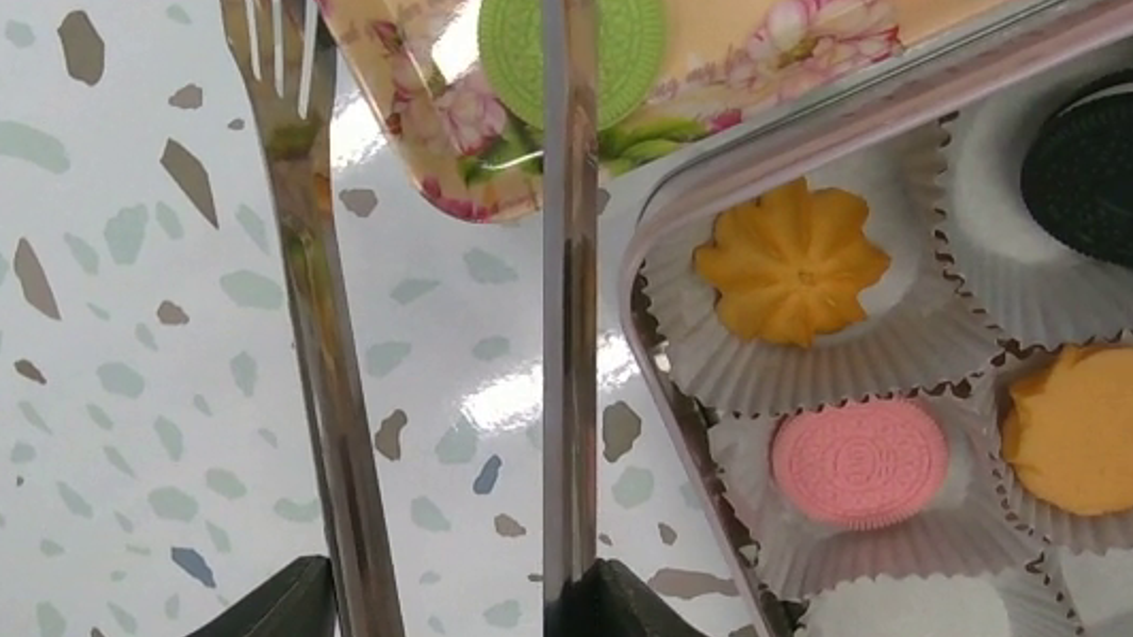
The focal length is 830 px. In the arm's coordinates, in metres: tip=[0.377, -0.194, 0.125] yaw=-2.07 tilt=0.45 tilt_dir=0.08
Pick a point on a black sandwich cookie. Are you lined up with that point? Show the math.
Black sandwich cookie: pixel (1099, 160)
Going straight down, the gripper lands at: (568, 356)
Error right in the picture ≈ 0.110 m
Error up in the picture ≈ 0.066 m
Picture right, in the arm's axes = (cos(yaw), sin(yaw)) = (cos(-2.07), sin(-2.07)) = (-0.479, -0.878)
Picture up, in the arm's axes = (-sin(yaw), cos(yaw)) = (0.878, -0.479)
Move = error right * picture right + error up * picture up = 0.110 * (-0.479, -0.878) + 0.066 * (0.878, -0.479) = (0.005, -0.128) m
Target = tip + move = (0.377, -0.194) + (0.005, -0.128) = (0.382, -0.322) m
Distance to move = sqrt(0.005^2 + (-0.128)^2) = 0.128 m
Lined up (within 0.02 m)? 0.128 >= 0.02, so no
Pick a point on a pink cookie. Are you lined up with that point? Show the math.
Pink cookie: pixel (859, 465)
Going straight down, the gripper lands at: (568, 356)
Error right in the picture ≈ 0.083 m
Error up in the picture ≈ -0.018 m
Picture right, in the arm's axes = (cos(yaw), sin(yaw)) = (cos(-2.07), sin(-2.07)) = (-0.479, -0.878)
Picture up, in the arm's axes = (-sin(yaw), cos(yaw)) = (0.878, -0.479)
Move = error right * picture right + error up * picture up = 0.083 * (-0.479, -0.878) + (-0.018) * (0.878, -0.479) = (-0.056, -0.064) m
Target = tip + move = (0.377, -0.194) + (-0.056, -0.064) = (0.321, -0.258) m
Distance to move = sqrt((-0.056)^2 + (-0.064)^2) = 0.085 m
Lined up (within 0.02 m)? 0.085 >= 0.02, so no
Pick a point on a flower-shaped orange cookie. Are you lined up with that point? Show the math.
Flower-shaped orange cookie: pixel (786, 263)
Going straight down, the gripper lands at: (568, 356)
Error right in the picture ≈ 0.055 m
Error up in the picture ≈ 0.038 m
Picture right, in the arm's axes = (cos(yaw), sin(yaw)) = (cos(-2.07), sin(-2.07)) = (-0.479, -0.878)
Picture up, in the arm's axes = (-sin(yaw), cos(yaw)) = (0.878, -0.479)
Move = error right * picture right + error up * picture up = 0.055 * (-0.479, -0.878) + 0.038 * (0.878, -0.479) = (0.007, -0.066) m
Target = tip + move = (0.377, -0.194) + (0.007, -0.066) = (0.384, -0.260) m
Distance to move = sqrt(0.007^2 + (-0.066)^2) = 0.066 m
Lined up (within 0.02 m)? 0.066 >= 0.02, so no
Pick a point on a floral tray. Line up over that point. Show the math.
Floral tray: pixel (778, 18)
Going straight down, the gripper lands at: (568, 356)
Error right in the picture ≈ 0.046 m
Error up in the picture ≈ 0.090 m
Picture right, in the arm's axes = (cos(yaw), sin(yaw)) = (cos(-2.07), sin(-2.07)) = (-0.479, -0.878)
Picture up, in the arm's axes = (-sin(yaw), cos(yaw)) = (0.878, -0.479)
Move = error right * picture right + error up * picture up = 0.046 * (-0.479, -0.878) + 0.090 * (0.878, -0.479) = (0.057, -0.083) m
Target = tip + move = (0.377, -0.194) + (0.057, -0.083) = (0.434, -0.277) m
Distance to move = sqrt(0.057^2 + (-0.083)^2) = 0.101 m
Already lined up (within 0.02 m)? 0.101 >= 0.02, so no
